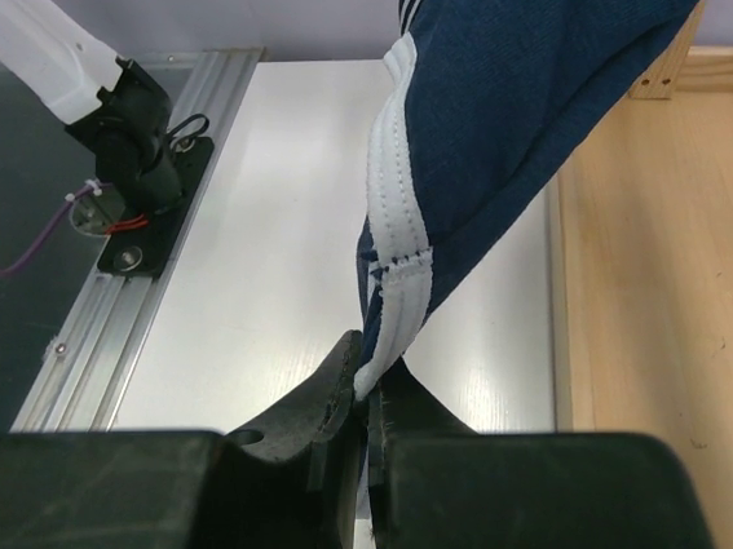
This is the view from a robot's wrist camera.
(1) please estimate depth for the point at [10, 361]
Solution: 0.483 m.
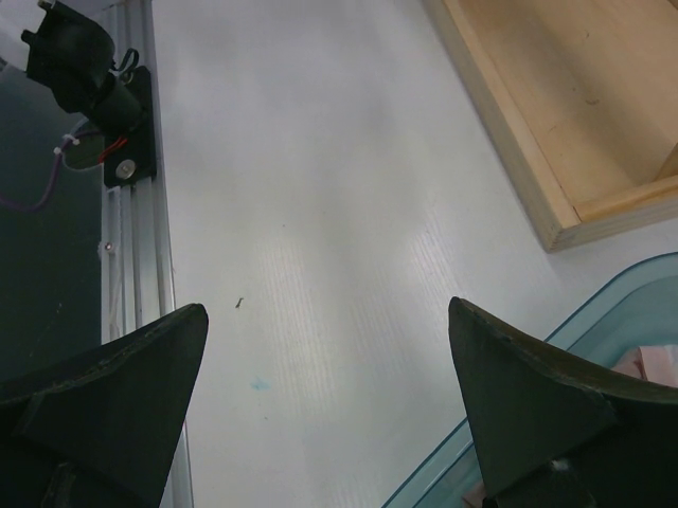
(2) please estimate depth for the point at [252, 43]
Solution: 0.569 m.
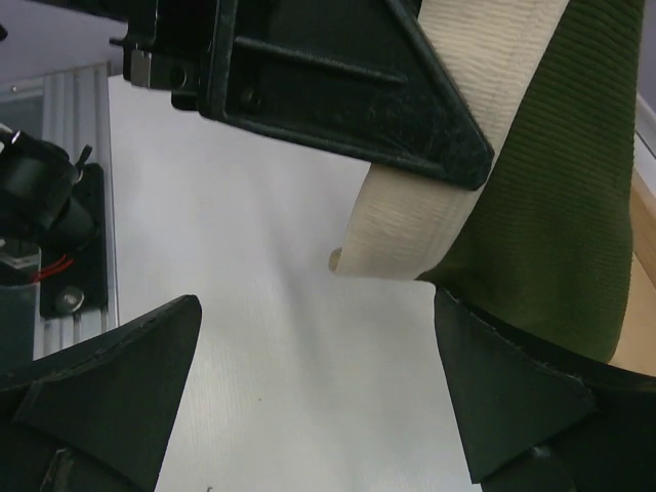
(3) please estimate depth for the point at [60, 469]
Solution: 0.073 m.
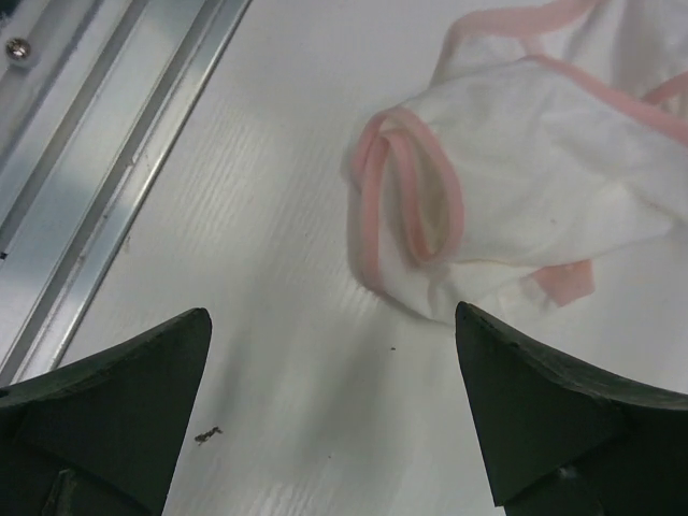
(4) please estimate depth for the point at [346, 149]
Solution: 0.214 m.
